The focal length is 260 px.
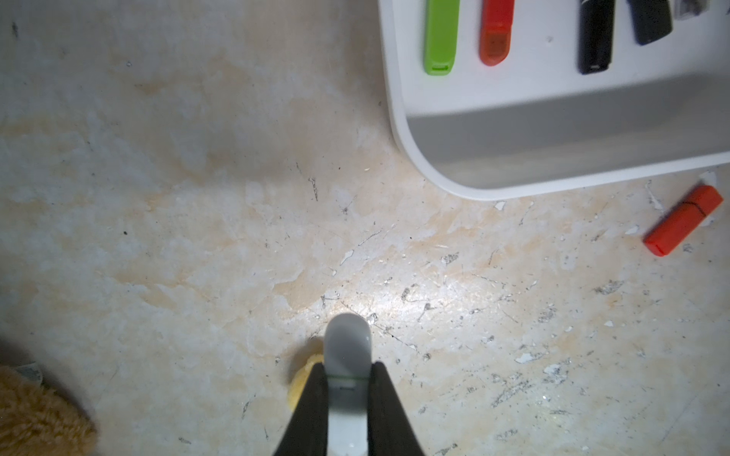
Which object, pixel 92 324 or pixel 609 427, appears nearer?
pixel 92 324

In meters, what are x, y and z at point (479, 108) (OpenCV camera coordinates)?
(0.080, -0.079, 0.183)

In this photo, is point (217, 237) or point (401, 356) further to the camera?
point (401, 356)

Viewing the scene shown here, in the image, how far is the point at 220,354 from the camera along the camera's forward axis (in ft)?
0.69

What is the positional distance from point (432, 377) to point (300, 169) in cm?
19.8

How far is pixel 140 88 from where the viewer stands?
6.72 inches

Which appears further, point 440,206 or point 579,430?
point 579,430

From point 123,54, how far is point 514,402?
39.8 cm

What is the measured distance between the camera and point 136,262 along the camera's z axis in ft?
0.63

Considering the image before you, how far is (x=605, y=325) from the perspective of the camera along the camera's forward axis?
22.6 centimetres

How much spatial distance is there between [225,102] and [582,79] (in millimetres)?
248

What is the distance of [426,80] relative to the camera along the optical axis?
0.581 feet

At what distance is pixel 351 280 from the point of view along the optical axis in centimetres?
20.5

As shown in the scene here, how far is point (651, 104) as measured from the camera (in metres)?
0.19

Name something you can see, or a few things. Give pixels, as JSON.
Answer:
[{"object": "white flash drive", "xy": [348, 348]}]

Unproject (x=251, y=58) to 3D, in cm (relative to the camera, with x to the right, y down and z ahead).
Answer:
(-7.7, -10.7, 17.1)

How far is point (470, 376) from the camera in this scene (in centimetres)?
22.8

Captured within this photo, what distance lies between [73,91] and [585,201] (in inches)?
14.84
